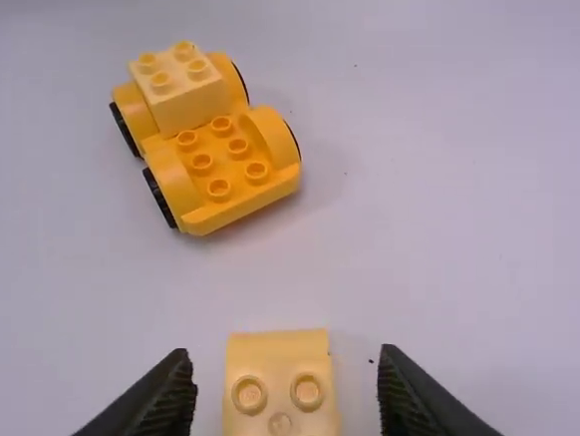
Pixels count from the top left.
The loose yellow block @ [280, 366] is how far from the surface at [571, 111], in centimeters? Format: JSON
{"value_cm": 19.7}
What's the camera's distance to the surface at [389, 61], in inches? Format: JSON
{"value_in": 9.0}
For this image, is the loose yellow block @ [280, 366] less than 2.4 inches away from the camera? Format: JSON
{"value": false}
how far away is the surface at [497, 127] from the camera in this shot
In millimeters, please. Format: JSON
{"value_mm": 195}
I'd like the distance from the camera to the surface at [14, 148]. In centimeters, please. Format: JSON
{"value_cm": 19.8}
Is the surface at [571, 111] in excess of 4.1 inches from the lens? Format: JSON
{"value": true}
